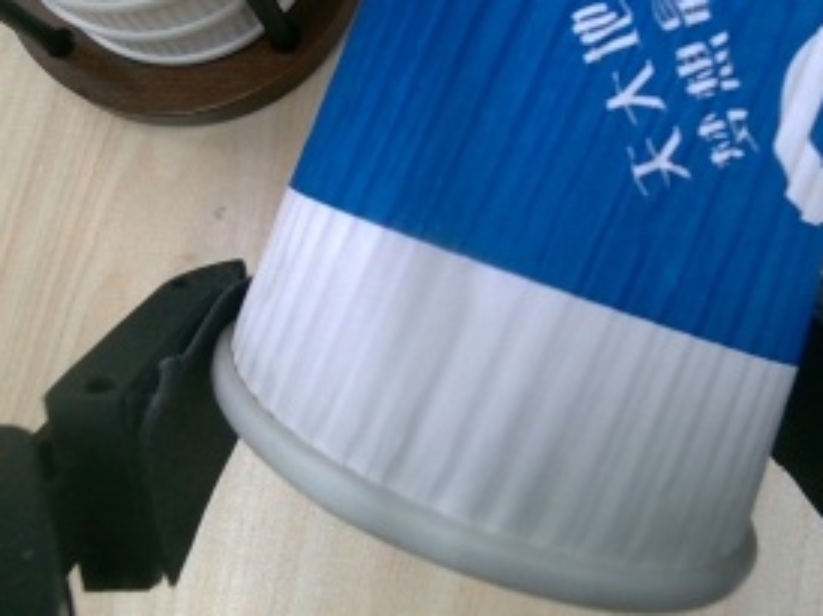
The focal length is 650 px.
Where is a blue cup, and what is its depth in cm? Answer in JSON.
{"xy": [575, 196], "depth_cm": 5.1}
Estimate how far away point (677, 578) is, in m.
0.056
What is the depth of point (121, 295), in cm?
18.3
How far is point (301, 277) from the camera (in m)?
0.060
